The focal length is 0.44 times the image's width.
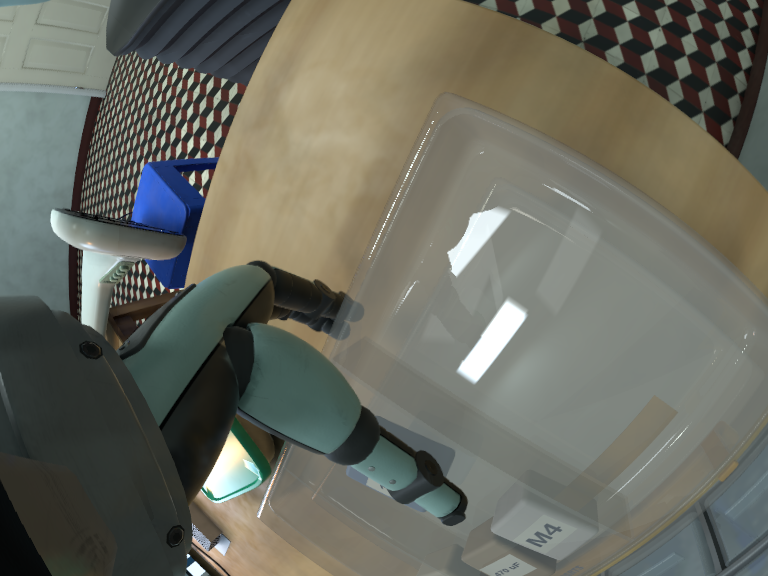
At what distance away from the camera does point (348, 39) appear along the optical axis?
18.7cm

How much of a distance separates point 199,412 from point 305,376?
0.028m

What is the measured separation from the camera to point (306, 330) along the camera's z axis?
0.244m

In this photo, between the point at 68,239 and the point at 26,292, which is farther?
the point at 26,292

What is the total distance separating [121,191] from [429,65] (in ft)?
7.973

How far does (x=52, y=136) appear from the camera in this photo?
5.290 feet

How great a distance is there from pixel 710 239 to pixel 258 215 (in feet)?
0.988

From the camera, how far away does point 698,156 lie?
0.387 feet

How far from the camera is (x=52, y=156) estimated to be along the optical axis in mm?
1706

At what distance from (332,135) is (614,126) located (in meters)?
0.171

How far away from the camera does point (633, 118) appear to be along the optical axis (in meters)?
0.131

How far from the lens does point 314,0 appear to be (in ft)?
0.623

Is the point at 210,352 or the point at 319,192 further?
the point at 319,192

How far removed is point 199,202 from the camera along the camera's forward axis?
0.721 meters

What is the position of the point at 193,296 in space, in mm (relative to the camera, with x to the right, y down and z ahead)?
(-48, 2, 77)

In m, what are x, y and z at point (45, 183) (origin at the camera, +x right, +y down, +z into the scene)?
(-2.884, -0.890, 1.763)

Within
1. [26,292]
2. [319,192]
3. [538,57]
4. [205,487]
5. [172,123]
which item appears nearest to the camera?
[538,57]

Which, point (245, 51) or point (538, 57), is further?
point (245, 51)

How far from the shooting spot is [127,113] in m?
1.613

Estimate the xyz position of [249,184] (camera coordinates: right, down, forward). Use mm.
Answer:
(-105, -81, 243)

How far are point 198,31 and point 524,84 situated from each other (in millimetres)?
371

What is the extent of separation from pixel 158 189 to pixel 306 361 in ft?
2.949

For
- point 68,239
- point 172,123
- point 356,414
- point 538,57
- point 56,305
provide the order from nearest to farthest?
point 356,414, point 538,57, point 68,239, point 172,123, point 56,305
